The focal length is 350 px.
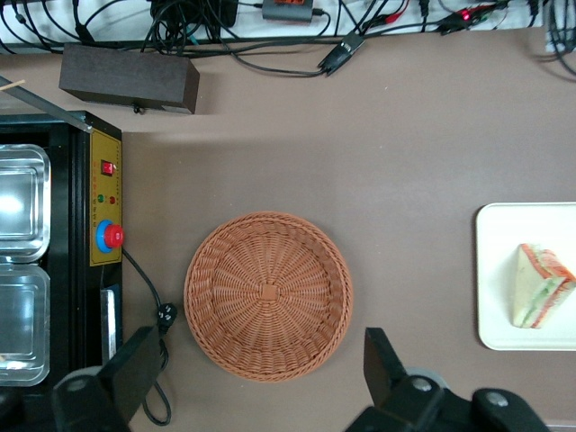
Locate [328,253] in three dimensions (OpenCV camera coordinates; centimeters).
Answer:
(6.6, 5.6, 60.0)

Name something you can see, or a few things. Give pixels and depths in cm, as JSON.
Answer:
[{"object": "basket", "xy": [268, 295], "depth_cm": 64.1}, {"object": "sandwich", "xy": [540, 286], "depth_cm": 54.6}, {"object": "tray", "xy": [499, 270], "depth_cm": 63.3}]

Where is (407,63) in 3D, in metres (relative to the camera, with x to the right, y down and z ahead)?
(0.221, -0.297, 0.656)

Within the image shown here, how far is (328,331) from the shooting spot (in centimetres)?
61.0

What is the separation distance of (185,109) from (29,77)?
0.346 metres

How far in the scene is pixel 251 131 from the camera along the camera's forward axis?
66.8 centimetres

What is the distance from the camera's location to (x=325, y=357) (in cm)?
59.2

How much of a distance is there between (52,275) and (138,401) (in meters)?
0.507

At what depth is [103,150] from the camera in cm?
59.5

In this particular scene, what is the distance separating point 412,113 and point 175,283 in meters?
0.553

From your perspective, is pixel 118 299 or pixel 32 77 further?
pixel 32 77

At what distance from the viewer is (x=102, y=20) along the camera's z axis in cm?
69.0

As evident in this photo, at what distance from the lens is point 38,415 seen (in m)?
0.097

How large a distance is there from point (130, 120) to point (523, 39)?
0.761 metres

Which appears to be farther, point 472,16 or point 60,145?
point 472,16

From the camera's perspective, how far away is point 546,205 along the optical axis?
24.81 inches

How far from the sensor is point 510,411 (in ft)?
0.295
